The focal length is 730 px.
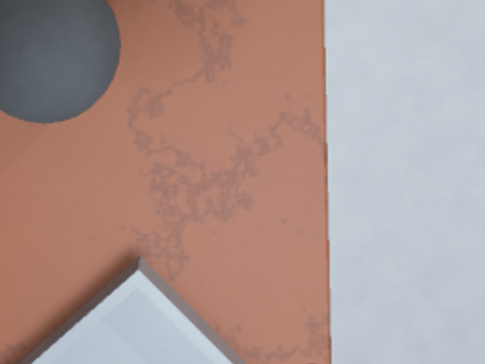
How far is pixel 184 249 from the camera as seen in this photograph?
367 mm

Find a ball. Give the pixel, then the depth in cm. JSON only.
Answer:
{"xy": [42, 44], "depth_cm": 27.2}

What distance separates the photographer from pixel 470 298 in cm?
120.3

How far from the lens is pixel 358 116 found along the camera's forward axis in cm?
111.4

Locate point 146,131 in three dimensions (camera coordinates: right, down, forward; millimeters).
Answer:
(-47, -24, 351)

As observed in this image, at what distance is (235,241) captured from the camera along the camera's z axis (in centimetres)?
36.9

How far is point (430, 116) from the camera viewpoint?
1.124 meters

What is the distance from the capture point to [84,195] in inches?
14.01

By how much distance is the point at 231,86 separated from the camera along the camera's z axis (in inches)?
13.75

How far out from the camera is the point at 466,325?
1214mm
